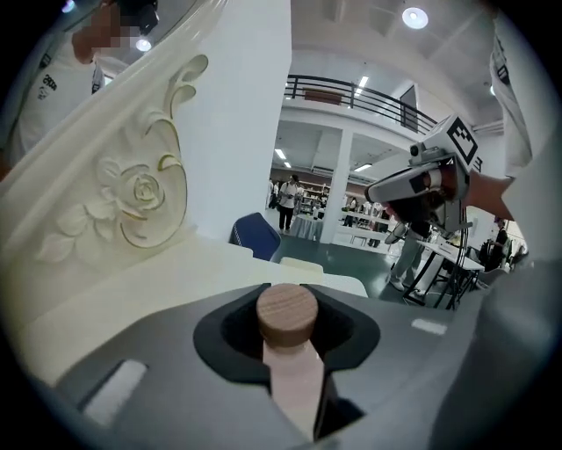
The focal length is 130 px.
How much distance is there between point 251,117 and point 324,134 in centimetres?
291.8

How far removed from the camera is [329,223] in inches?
103.09

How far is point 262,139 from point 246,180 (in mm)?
240

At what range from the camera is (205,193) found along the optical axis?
279 mm

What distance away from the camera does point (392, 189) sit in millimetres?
143

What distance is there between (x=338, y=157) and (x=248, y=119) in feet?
7.85

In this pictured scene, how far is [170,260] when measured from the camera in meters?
0.17

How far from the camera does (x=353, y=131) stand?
2092 mm

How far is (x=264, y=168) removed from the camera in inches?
27.75

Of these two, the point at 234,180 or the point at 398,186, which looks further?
the point at 234,180

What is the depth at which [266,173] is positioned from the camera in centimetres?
76.7

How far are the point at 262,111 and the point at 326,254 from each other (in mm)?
2279

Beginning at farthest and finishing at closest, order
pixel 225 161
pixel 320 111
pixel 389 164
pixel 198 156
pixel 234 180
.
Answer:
pixel 389 164 → pixel 320 111 → pixel 234 180 → pixel 225 161 → pixel 198 156

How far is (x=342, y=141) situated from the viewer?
2.17 meters

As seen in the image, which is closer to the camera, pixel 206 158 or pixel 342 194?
pixel 206 158

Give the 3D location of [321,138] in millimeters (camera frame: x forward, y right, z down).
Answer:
(2788, 935, -2034)

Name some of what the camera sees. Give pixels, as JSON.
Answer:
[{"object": "small bottle", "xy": [296, 388]}]

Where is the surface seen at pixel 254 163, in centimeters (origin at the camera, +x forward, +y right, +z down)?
(53.9, -12.3, -25.8)
